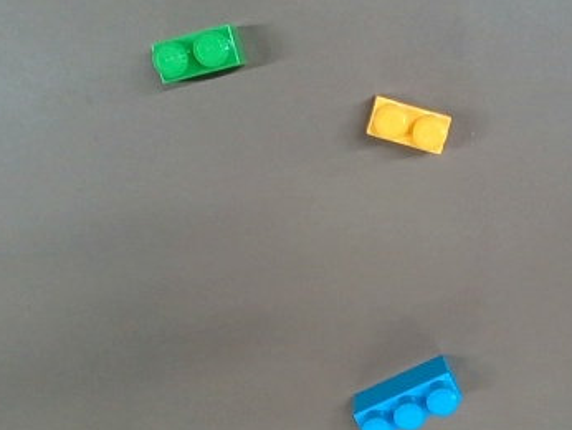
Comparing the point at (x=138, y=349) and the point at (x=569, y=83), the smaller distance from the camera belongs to the point at (x=569, y=83).
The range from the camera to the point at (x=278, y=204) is 562 millimetres.
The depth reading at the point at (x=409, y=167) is 545 millimetres.
